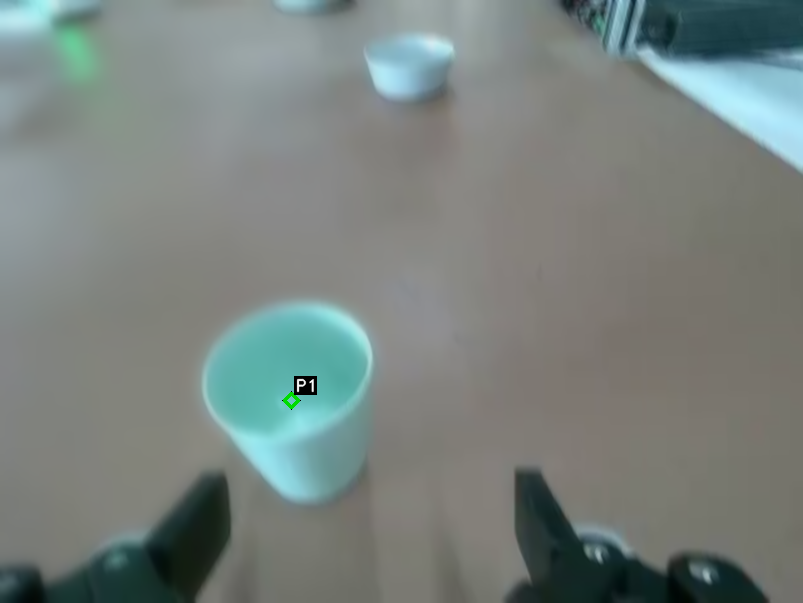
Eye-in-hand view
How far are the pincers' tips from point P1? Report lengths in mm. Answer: 137
